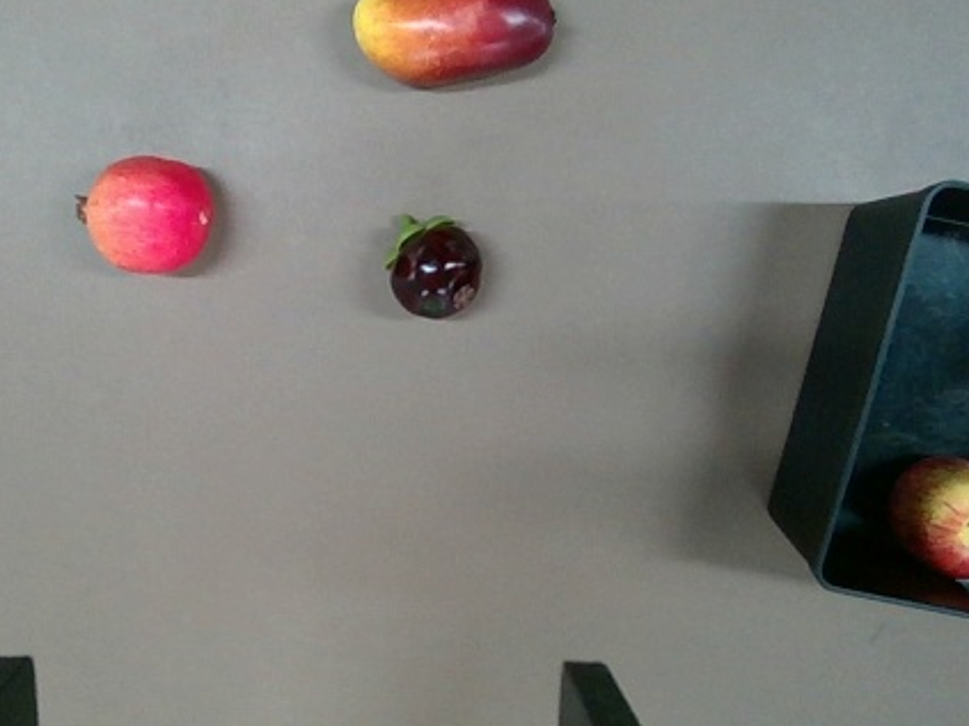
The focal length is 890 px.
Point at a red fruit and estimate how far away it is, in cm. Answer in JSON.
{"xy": [461, 24], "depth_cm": 52.4}
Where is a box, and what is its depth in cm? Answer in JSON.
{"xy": [933, 360], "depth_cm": 59.1}
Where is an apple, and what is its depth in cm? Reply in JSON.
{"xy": [958, 516], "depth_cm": 54.3}
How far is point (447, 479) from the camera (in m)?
0.631
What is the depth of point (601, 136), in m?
0.582
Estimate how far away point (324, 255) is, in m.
0.609
